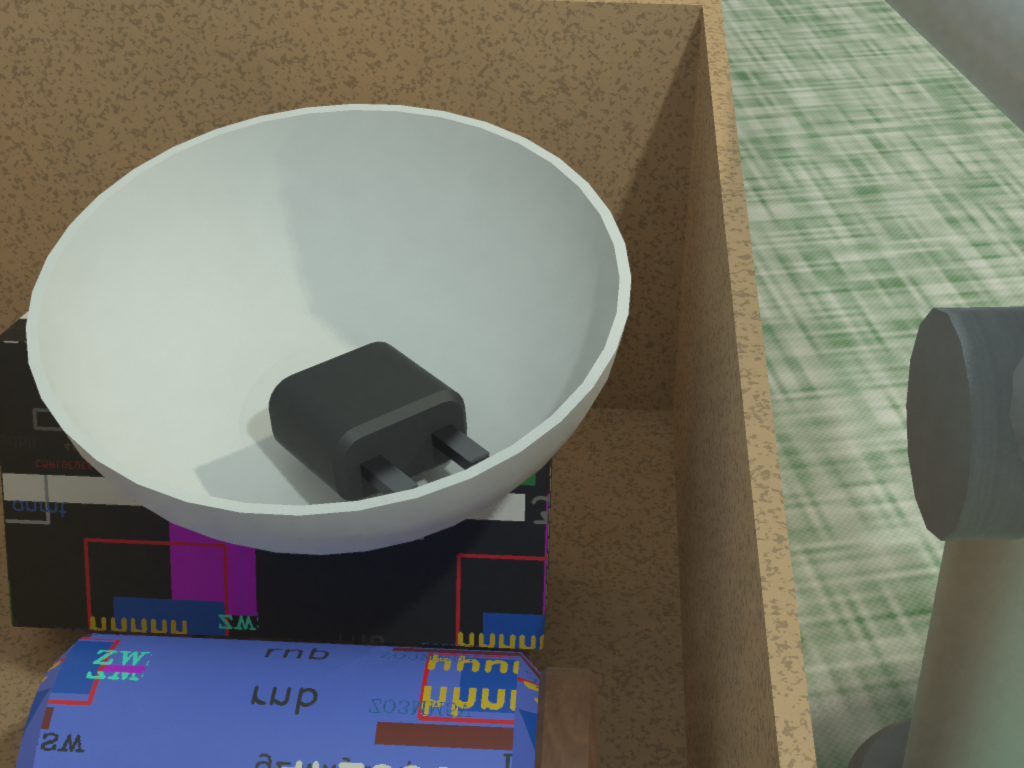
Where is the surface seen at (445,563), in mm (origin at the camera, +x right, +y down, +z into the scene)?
(-20, 55, 537)

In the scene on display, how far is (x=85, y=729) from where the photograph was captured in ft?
1.37

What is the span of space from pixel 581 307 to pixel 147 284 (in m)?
0.13

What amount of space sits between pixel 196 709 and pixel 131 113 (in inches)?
10.81

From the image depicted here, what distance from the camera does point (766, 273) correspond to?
2.556ft

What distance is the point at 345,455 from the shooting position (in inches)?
17.58

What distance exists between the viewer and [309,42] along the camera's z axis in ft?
1.99

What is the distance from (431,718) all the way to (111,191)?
17.9 centimetres

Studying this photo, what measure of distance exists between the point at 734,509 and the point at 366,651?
0.11 m

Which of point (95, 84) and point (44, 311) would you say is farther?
point (95, 84)

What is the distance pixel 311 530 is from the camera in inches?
16.21

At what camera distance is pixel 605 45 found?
60.0 centimetres

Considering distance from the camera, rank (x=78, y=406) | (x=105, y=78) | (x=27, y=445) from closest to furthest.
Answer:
(x=78, y=406) → (x=27, y=445) → (x=105, y=78)

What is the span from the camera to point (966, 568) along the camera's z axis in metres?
0.42

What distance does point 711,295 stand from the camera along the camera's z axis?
1.640ft

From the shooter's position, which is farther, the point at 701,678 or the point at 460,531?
the point at 460,531

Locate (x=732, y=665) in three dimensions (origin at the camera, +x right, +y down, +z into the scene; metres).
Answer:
(0.050, 0.064, 0.394)
